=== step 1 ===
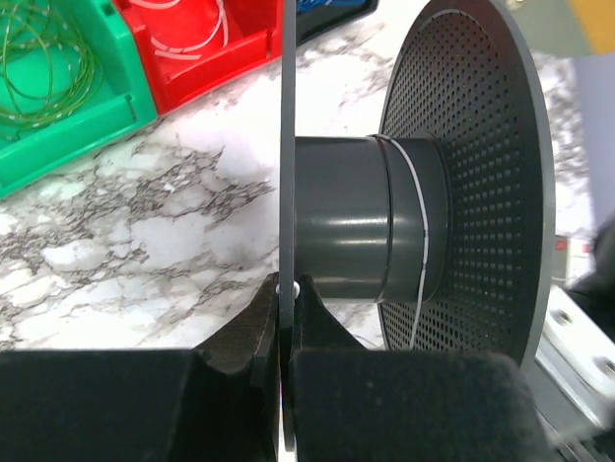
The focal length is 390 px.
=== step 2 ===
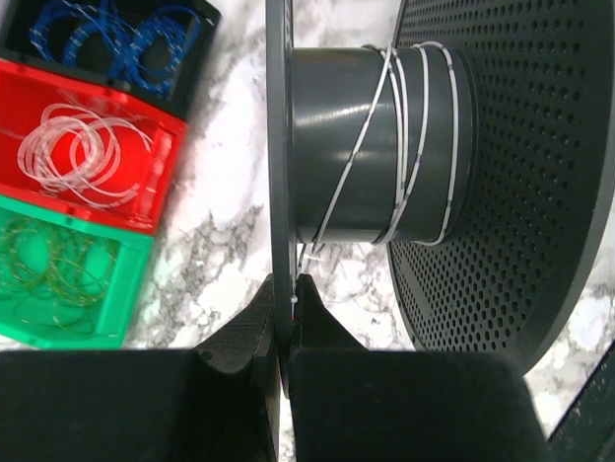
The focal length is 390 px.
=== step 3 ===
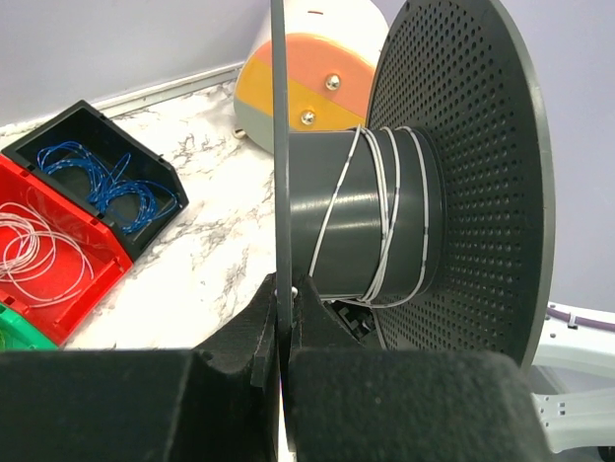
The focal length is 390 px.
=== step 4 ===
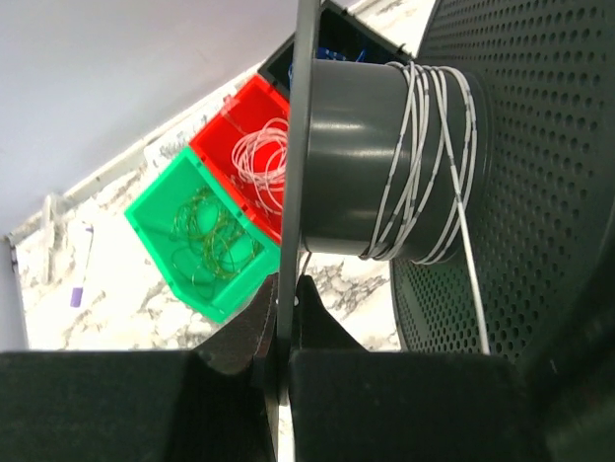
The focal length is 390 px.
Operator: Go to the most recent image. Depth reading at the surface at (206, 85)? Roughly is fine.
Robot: approx. 571 mm
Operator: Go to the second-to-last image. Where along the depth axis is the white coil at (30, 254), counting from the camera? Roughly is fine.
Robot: approx. 456 mm
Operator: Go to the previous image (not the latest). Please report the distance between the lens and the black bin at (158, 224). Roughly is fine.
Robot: approx. 513 mm
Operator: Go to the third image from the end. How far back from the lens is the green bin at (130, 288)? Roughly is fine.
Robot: approx. 386 mm
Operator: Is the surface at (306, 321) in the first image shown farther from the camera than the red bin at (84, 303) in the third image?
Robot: no
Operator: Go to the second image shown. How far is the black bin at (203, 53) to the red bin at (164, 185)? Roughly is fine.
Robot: approx. 141 mm
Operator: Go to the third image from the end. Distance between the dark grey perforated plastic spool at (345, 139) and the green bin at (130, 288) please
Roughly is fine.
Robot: approx. 330 mm
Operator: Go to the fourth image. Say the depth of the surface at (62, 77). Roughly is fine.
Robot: approx. 476 mm
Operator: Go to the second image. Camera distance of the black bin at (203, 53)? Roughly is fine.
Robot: approx. 396 mm
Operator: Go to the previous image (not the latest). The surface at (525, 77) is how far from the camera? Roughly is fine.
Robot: approx. 113 mm
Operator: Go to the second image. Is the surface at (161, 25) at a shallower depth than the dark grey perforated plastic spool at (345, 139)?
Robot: no
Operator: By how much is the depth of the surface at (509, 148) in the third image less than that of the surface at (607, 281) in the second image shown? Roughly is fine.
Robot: 271 mm
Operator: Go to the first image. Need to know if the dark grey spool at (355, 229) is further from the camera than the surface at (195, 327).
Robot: no
